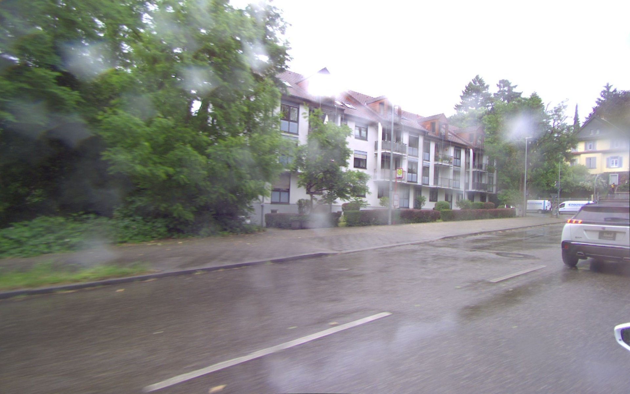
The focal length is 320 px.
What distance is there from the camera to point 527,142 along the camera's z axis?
132 feet

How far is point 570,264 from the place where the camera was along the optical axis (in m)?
7.34

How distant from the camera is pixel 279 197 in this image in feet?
86.9

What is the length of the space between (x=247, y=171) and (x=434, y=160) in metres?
31.4

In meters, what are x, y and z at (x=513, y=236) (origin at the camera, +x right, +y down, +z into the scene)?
(4.93, 0.90, 8.13)

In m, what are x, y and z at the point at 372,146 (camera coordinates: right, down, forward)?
(5.58, -5.11, 32.51)

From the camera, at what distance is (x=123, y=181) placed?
15030 mm

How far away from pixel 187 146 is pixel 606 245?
1115cm

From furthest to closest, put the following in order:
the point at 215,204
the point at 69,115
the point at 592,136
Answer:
the point at 592,136, the point at 215,204, the point at 69,115

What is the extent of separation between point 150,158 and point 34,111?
10.5 ft

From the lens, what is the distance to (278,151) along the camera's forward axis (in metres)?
12.7

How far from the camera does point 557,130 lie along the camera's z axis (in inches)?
1474

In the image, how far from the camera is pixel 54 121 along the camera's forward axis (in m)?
12.1

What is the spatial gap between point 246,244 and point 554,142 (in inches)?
1700

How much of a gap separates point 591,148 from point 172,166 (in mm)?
77842

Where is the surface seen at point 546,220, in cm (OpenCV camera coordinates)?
(548, 47, 772)

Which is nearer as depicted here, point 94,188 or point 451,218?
point 94,188

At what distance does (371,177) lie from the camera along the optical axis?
32.6 m

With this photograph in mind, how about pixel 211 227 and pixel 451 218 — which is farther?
pixel 451 218

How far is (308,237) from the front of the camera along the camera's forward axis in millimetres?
11360

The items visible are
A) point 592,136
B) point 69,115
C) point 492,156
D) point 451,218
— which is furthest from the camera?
point 592,136

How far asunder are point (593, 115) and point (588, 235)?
243 ft

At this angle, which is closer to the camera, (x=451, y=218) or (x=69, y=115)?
(x=69, y=115)
